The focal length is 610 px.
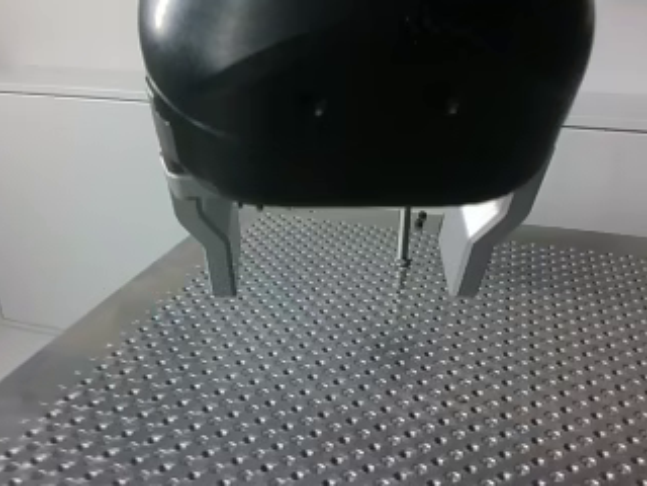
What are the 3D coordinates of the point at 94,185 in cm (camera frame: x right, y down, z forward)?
(-56.9, -14.3, 150.7)

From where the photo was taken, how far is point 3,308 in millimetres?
1793

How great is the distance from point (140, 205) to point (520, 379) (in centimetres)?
119.5

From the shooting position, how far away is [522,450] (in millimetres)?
402

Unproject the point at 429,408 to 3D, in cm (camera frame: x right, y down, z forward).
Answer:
(7.5, 11.7, 43.8)

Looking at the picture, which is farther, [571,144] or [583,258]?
[571,144]

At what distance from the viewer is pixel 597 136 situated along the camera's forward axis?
3.687 ft

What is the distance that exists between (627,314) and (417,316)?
19.0 cm

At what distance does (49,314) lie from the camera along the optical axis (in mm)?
1748

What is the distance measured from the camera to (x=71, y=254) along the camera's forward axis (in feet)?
5.334

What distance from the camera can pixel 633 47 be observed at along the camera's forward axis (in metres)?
1.246

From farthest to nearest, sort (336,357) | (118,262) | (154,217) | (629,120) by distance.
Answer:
(118,262) → (154,217) → (629,120) → (336,357)

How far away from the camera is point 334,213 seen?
0.791 meters

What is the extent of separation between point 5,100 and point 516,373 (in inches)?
56.51

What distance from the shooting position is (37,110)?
1465 mm

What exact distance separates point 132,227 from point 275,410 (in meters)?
1.196

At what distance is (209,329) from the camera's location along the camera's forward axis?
52.5 cm

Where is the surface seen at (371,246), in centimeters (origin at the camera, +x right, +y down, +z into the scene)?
(5.4, 0.4, 69.9)

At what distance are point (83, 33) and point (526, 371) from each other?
60.96 inches

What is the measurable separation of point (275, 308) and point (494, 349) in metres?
0.192

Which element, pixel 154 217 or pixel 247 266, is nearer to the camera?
pixel 247 266

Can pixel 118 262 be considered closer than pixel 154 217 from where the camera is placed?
No

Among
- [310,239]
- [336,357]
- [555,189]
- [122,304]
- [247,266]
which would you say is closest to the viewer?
[336,357]
